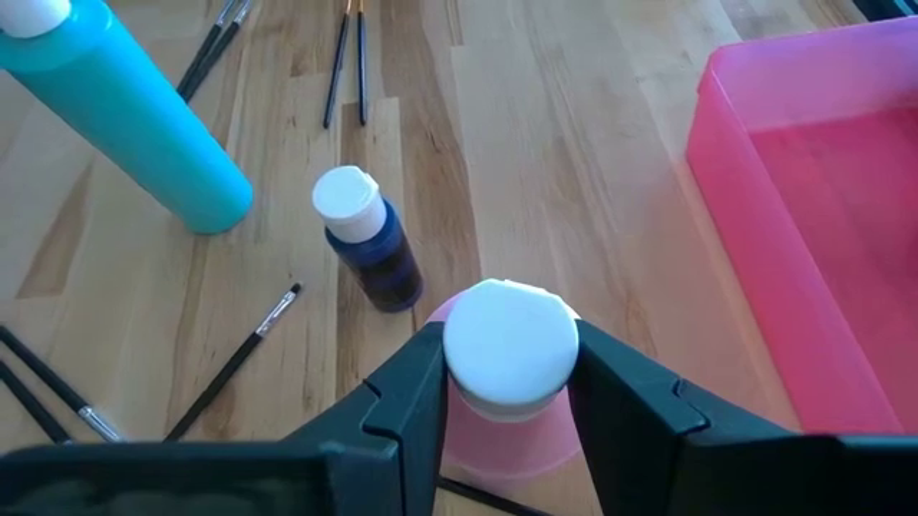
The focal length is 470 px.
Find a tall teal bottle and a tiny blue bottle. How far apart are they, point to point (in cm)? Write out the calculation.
Tall teal bottle: at (72, 55), depth: about 19.4 cm
Tiny blue bottle: at (365, 235), depth: about 20.2 cm
Offset in the image plane: about 14.4 cm
Depth offset = 20.2 - 19.4 = 0.8 cm
Straight-line distance = sqrt(offset in the image plane^2 + depth offset^2) = sqrt(14.4^2 + 0.8^2) = 14.4 cm
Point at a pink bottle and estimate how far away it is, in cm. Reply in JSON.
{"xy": [511, 341], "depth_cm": 9.0}
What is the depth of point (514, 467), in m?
0.109
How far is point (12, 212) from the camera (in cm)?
33.2
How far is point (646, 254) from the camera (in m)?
0.277
